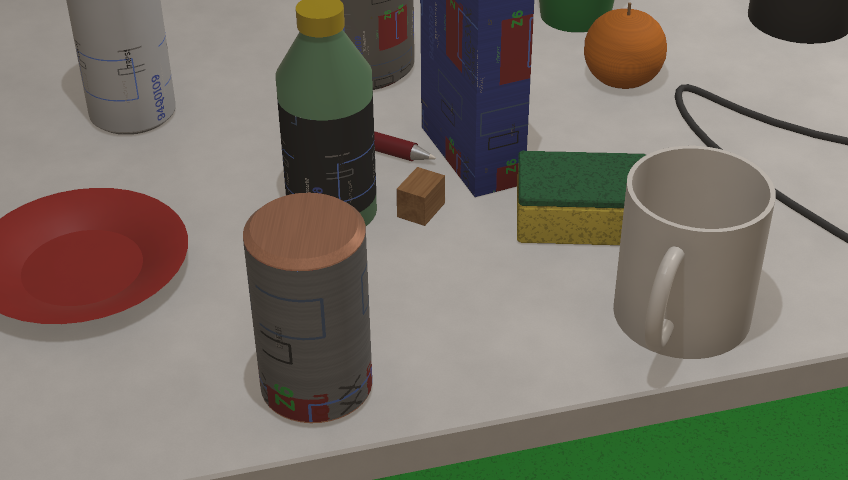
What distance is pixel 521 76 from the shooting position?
34.84 inches

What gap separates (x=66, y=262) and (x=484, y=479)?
889mm

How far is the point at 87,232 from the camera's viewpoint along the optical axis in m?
0.898

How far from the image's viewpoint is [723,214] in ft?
2.713

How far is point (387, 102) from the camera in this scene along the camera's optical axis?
1031 mm

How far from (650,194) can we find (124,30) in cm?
39.2

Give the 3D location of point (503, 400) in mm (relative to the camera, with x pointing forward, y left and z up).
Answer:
(776, -47, -94)

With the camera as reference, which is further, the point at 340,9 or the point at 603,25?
the point at 603,25

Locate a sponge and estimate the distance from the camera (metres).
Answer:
[572,196], 0.869 metres

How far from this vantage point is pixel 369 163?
2.893 ft

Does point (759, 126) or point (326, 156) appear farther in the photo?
point (759, 126)

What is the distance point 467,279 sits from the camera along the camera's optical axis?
0.862 metres

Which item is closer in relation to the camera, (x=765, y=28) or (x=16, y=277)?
(x=16, y=277)

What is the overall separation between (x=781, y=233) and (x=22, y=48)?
63.0cm

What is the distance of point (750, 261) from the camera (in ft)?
2.516

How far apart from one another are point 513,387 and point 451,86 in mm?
239

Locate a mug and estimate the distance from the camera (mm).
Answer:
(690, 256), 754 mm

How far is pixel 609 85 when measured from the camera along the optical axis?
3.391ft

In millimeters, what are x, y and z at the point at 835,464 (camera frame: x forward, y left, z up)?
(1671, -519, -283)
